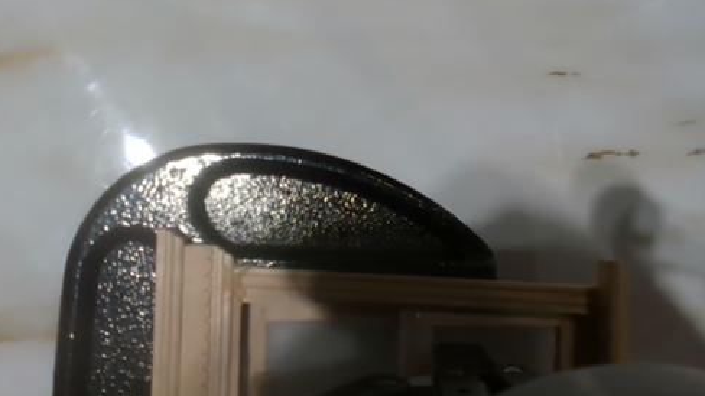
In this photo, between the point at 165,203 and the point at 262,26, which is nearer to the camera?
the point at 165,203

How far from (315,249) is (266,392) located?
1.93 inches

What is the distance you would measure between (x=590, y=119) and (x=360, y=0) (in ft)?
0.32

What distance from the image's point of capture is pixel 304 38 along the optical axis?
0.23 m

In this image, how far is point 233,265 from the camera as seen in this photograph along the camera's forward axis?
0.20 metres

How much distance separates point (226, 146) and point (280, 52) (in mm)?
43

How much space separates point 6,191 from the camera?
8.38 inches

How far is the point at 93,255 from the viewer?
0.671 ft

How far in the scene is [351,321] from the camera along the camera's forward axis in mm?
215

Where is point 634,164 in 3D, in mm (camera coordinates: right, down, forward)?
(109, -13, 255)

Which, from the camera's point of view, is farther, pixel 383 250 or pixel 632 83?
pixel 632 83

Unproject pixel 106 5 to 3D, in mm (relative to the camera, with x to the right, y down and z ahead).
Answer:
(-83, -65, 221)

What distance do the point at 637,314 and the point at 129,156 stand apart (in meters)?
0.20

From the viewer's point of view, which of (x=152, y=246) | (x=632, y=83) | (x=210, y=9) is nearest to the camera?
(x=152, y=246)

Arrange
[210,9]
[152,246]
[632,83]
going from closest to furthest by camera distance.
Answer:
1. [152,246]
2. [210,9]
3. [632,83]

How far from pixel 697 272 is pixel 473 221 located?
0.10m

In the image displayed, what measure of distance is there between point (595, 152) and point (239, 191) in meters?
0.14

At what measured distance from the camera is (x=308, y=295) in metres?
0.20

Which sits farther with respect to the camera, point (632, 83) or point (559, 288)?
point (632, 83)

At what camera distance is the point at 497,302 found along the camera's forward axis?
205 millimetres

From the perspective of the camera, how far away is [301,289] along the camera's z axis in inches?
7.91

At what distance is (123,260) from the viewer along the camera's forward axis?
20.6 cm

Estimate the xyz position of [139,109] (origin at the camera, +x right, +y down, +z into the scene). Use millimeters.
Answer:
(-72, -30, 221)
